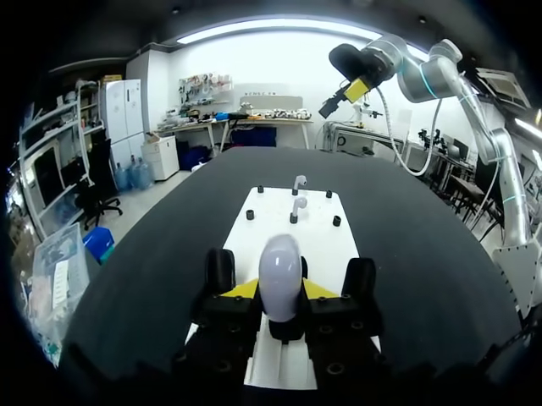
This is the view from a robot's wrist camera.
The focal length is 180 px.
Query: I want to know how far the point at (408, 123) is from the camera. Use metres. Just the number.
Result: 2.02
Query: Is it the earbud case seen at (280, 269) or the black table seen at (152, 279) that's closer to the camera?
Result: earbud case
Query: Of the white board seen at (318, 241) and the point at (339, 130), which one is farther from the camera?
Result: point at (339, 130)
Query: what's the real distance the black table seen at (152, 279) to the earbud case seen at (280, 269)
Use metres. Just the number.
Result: 0.17
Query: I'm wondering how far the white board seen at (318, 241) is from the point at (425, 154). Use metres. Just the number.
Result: 3.93
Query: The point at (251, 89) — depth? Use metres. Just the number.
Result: 2.47
